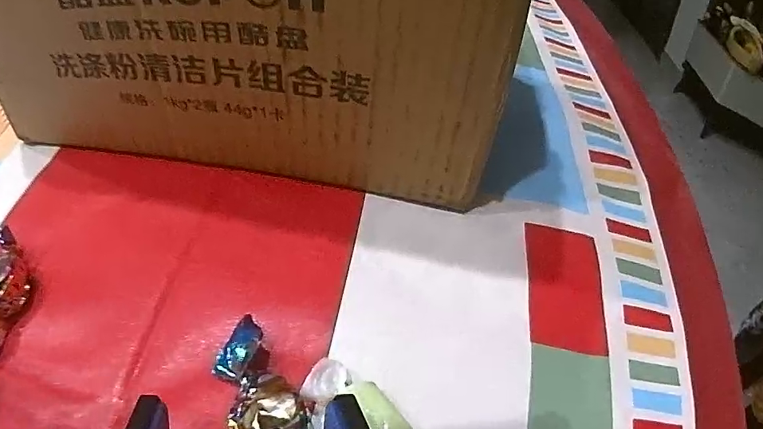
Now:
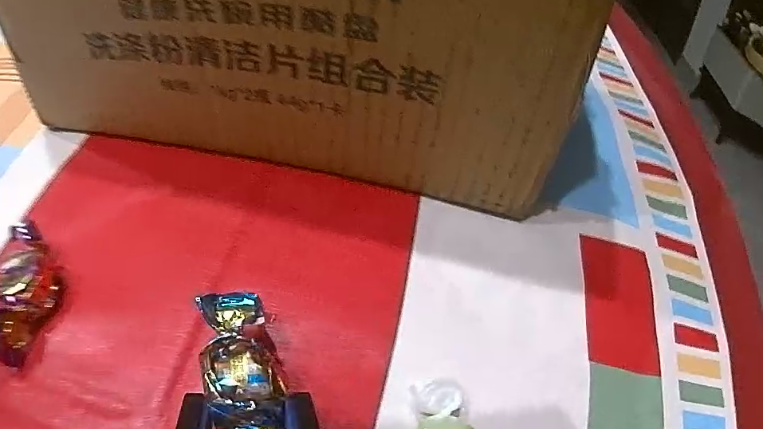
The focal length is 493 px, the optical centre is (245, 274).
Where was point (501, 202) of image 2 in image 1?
[441, 195]
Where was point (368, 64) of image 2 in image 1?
[302, 71]
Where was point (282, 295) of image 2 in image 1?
[235, 288]
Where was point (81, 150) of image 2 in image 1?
[54, 161]
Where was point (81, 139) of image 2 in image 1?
[54, 151]
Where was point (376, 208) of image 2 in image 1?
[322, 205]
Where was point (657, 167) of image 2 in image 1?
[611, 156]
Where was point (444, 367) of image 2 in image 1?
[382, 349]
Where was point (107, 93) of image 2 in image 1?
[74, 108]
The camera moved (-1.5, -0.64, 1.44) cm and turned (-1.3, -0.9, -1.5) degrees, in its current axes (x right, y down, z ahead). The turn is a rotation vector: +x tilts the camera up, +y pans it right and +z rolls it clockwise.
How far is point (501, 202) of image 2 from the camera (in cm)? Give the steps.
In image 1: (441, 195)
Lens distortion: too large to triangulate
Depth by eye ≈ 16.9 cm
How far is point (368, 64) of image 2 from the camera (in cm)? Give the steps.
In image 1: (302, 71)
Lens distortion: too large to triangulate
Depth by eye ≈ 14.3 cm
